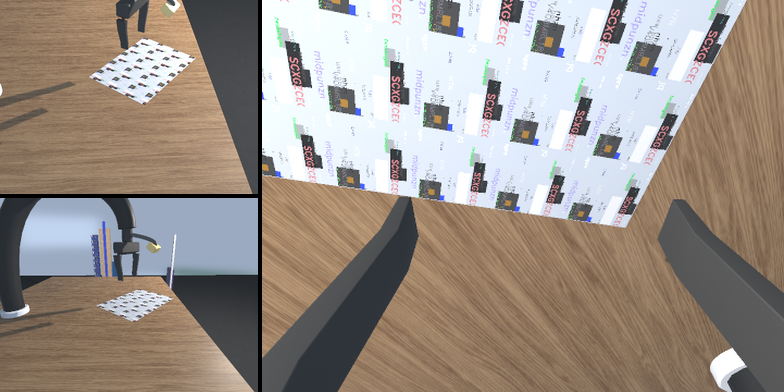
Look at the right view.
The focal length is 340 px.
1. Camera-to-point at [551, 59] range? Tell me briefly.
Depth: 215 millimetres.
2. Camera-to-point at [752, 199] range? Tell me briefly.
Depth: 293 millimetres.
3. Camera-to-point at [574, 310] range? Tell me briefly.
Depth: 370 millimetres.
